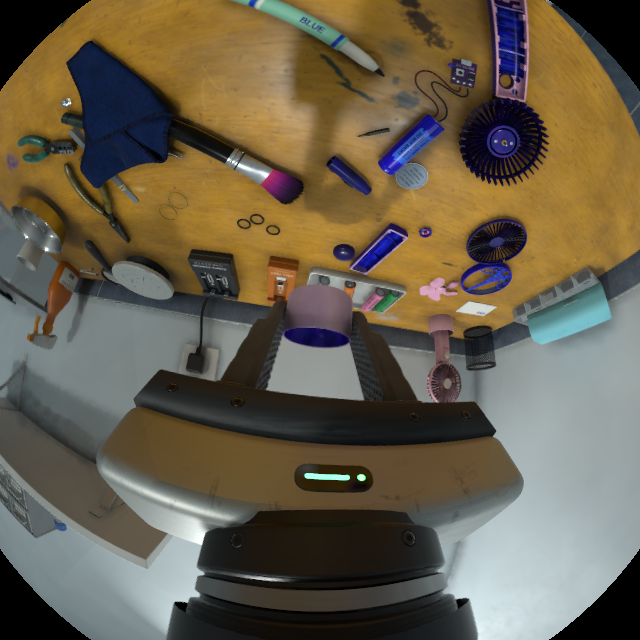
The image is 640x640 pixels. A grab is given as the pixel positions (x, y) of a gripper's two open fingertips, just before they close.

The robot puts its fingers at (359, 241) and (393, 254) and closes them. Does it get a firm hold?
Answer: Yes

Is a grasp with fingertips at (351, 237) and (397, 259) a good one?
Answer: Yes

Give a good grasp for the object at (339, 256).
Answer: [[360, 240], [390, 256]]

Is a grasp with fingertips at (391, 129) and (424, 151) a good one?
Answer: Yes

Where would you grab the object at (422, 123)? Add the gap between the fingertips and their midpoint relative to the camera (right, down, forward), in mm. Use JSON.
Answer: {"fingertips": [[389, 128], [423, 155]], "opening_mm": 39, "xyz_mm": [72, -147, 148]}

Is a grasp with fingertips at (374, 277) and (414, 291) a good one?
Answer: No

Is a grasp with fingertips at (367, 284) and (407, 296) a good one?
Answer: Yes

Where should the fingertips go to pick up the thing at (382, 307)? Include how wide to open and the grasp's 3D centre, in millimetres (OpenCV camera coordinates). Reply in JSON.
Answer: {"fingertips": [[361, 291], [398, 303]], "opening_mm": 80, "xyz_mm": [108, -39, 411]}

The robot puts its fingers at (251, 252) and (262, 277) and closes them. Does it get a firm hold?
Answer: No

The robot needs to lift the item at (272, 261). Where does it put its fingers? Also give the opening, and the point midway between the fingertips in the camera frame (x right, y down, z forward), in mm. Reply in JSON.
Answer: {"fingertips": [[262, 264], [304, 271]], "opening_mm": 64, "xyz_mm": [-55, -79, 350]}

